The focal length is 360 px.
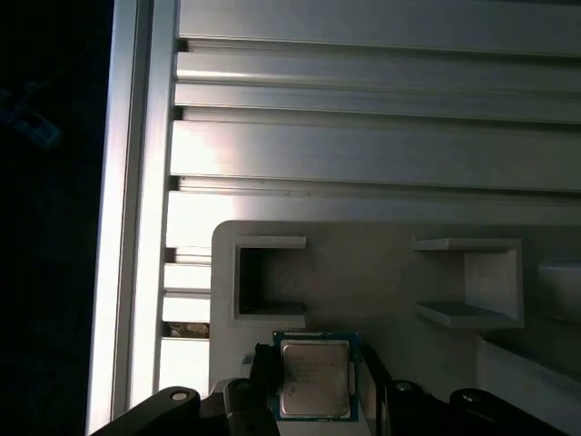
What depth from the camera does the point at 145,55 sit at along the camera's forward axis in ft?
0.671

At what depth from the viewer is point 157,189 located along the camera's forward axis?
0.199 meters

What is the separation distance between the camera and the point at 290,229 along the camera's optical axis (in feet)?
0.636

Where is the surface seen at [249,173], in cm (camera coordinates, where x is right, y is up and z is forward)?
(-2.3, 2.7, 20.1)

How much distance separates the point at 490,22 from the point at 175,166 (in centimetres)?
20.1

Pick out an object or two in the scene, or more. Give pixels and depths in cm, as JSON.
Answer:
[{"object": "cpu", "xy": [315, 380], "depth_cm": 15.2}]

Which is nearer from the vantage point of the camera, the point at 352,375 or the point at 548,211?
the point at 352,375

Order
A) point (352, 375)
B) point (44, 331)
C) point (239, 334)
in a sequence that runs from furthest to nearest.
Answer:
point (44, 331) > point (239, 334) > point (352, 375)

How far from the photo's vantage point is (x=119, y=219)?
19.6 cm

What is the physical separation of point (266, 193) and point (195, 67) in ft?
0.273

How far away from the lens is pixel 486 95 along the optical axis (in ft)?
0.679

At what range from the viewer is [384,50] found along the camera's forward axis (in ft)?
0.680

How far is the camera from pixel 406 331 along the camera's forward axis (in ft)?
0.627

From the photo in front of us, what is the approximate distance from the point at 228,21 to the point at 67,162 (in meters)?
1.023

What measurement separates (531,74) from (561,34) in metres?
0.029

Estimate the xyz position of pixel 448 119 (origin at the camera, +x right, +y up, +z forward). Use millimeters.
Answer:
(91, 60, 206)

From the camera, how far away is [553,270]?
0.186 m

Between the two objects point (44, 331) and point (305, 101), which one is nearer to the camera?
point (305, 101)
